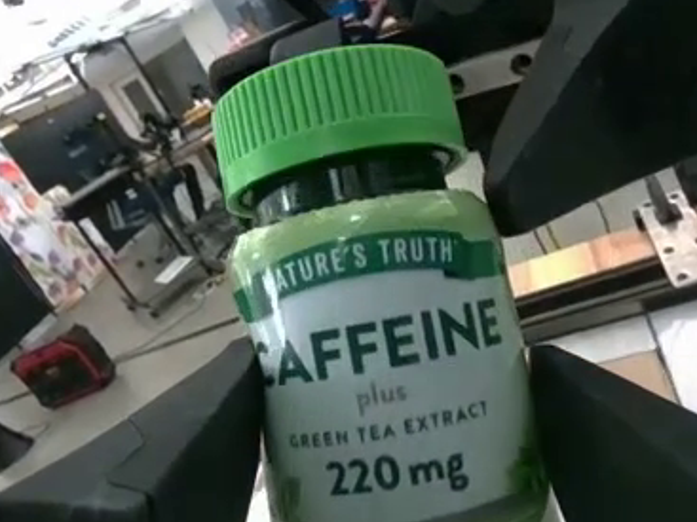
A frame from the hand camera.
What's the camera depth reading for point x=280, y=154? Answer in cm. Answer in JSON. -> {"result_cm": 9.3}
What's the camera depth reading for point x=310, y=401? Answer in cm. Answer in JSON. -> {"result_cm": 8.8}
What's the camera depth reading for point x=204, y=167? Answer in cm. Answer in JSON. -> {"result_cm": 408.2}
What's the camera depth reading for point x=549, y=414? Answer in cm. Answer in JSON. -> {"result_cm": 9.6}
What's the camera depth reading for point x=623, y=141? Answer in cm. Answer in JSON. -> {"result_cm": 11.8}
